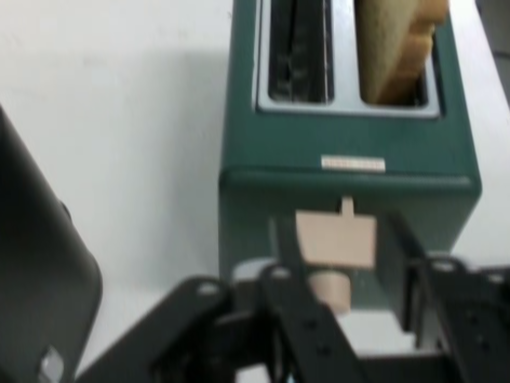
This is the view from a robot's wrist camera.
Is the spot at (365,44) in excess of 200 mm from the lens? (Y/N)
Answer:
Y
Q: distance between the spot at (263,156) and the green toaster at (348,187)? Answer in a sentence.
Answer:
From the spot at (263,156) to the green toaster at (348,187) it is 43 mm.
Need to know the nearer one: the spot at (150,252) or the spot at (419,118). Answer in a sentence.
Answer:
Between the spot at (150,252) and the spot at (419,118), the lens is nearest to the spot at (419,118).
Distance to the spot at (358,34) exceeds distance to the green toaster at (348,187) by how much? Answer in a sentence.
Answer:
The depth of the spot at (358,34) minus the depth of the green toaster at (348,187) comes out to 119 mm.
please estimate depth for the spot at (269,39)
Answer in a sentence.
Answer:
The estimated depth of the spot at (269,39) from the camera is 360 mm.
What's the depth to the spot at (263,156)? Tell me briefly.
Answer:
The depth at the spot at (263,156) is 316 mm.
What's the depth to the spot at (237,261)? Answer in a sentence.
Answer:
The range from the camera to the spot at (237,261) is 381 mm.
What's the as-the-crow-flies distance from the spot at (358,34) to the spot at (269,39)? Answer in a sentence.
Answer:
Measured in 3D, the distance from the spot at (358,34) to the spot at (269,39) is 96 mm.
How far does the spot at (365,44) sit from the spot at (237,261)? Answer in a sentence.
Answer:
The spot at (237,261) and the spot at (365,44) sit about 160 mm from each other.
